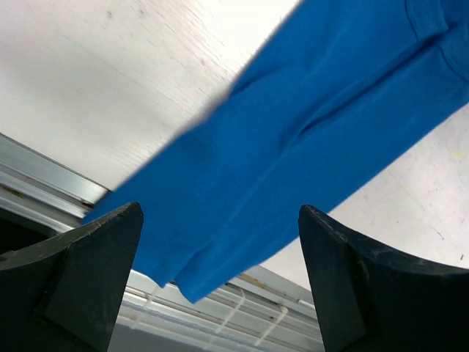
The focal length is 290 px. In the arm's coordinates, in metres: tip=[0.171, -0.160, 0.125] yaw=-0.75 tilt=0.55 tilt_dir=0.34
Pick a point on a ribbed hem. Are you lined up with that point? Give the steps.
Ribbed hem: at (426, 15)
Where the gripper would land: (188, 149)
Offset right in the image ≈ 0.208 m
Offset up in the image ≈ 0.107 m
Image right, in the arm's axes = (cos(yaw), sin(yaw)) = (cos(-0.75), sin(-0.75)) = (0.732, -0.682)
Image up, in the arm's axes = (-sin(yaw), cos(yaw)) = (0.682, 0.732)
Move = offset right × image right + offset up × image up = 0.208 × (0.732, -0.682) + 0.107 × (0.682, 0.732) = (0.225, -0.064) m
Goal = tip + move = (0.171, -0.160) + (0.225, -0.064) = (0.396, -0.224) m
Distance to move = √(0.225² + (-0.064)²) = 0.234 m
Lined up (within 0.02 m)? 0.234 ≥ 0.02, so no
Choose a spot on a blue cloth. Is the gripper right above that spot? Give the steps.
Blue cloth: at (355, 77)
Where the gripper would land: (188, 149)
Offset right in the image ≈ 0.149 m
Offset up in the image ≈ 0.057 m
Image right, in the arm's axes = (cos(yaw), sin(yaw)) = (cos(-0.75), sin(-0.75)) = (0.732, -0.682)
Image up, in the arm's axes = (-sin(yaw), cos(yaw)) = (0.682, 0.732)
Move = offset right × image right + offset up × image up = 0.149 × (0.732, -0.682) + 0.057 × (0.682, 0.732) = (0.148, -0.060) m
Goal = tip + move = (0.171, -0.160) + (0.148, -0.060) = (0.319, -0.220) m
Distance to move = √(0.148² + (-0.060)²) = 0.160 m
Lined up (within 0.02 m)? 0.160 ≥ 0.02, so no
